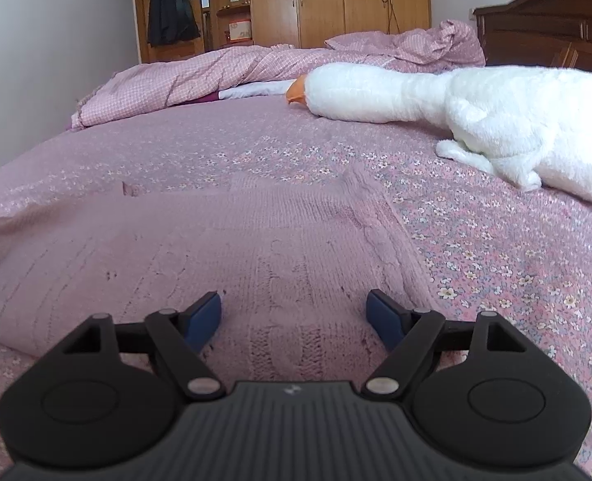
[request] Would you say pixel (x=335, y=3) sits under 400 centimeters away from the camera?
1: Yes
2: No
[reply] 1
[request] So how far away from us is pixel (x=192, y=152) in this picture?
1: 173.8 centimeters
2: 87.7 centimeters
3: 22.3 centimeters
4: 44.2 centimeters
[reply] 4
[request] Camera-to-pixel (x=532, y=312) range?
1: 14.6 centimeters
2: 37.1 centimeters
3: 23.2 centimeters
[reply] 1
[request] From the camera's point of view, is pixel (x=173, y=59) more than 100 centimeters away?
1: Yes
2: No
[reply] 1
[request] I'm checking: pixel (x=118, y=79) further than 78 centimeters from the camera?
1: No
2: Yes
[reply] 2
